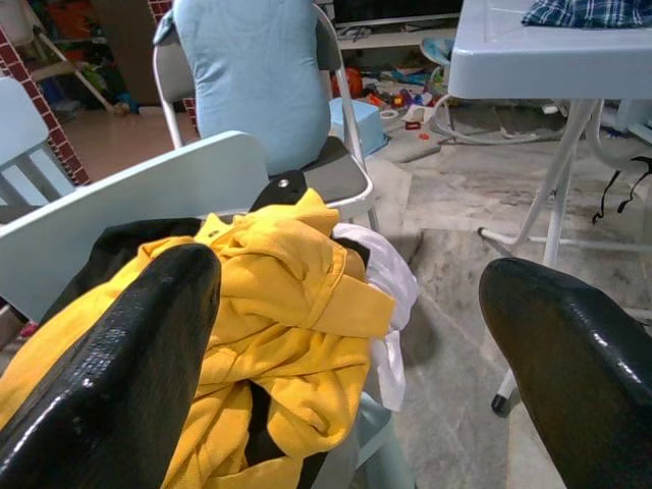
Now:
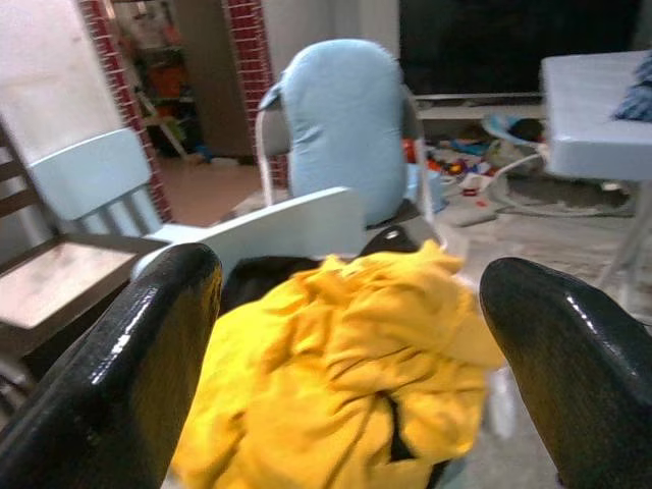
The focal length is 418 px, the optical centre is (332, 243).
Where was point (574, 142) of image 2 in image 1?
[471, 55]
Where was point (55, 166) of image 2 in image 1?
out of view
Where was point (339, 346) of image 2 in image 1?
hidden
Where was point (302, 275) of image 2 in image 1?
[151, 246]
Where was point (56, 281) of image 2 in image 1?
out of view
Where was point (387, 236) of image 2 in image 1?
[279, 186]
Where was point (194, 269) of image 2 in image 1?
on the gripper
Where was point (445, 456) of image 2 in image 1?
[316, 449]
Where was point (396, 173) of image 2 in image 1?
[316, 110]
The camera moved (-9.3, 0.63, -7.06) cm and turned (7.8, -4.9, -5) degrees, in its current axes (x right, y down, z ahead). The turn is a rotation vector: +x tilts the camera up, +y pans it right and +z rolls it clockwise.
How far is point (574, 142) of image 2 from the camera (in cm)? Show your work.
In image 1: (471, 55)
Lens distortion: small
Corrected for the turn = (471, 55) rotated by (-7.8, 4.9, 5) degrees = (517, 129)
Shift in x = 517 - 574 = -57 px
Pixels from centre = 517 - 332 = 185 px
Depth = (focal length * move right - pixels from centre * move ahead) / shift = (418 * (-9.3) - 185 * (-7.06)) / (-57) = (-3887.4 - (-1306.1)) / (-57) = -2581.3 / (-57) = 45.3 cm
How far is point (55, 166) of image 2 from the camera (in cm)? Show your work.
In image 1: out of view, so can't triangulate
Depth: about 110.1 cm
